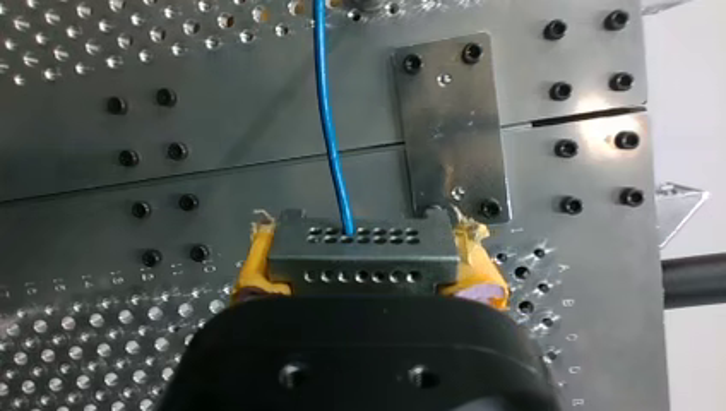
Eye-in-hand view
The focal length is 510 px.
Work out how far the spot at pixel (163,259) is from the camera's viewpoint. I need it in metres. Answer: Looks like 0.313 m.
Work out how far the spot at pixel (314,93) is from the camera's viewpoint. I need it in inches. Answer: Somewhere near 11.3 in.
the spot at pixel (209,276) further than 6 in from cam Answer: Yep
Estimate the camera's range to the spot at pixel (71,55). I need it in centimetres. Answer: Maybe 29.8 cm.
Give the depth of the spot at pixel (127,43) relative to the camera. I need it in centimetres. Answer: Looks like 29.5 cm.
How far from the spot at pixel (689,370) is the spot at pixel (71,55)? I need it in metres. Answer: approx 0.422 m
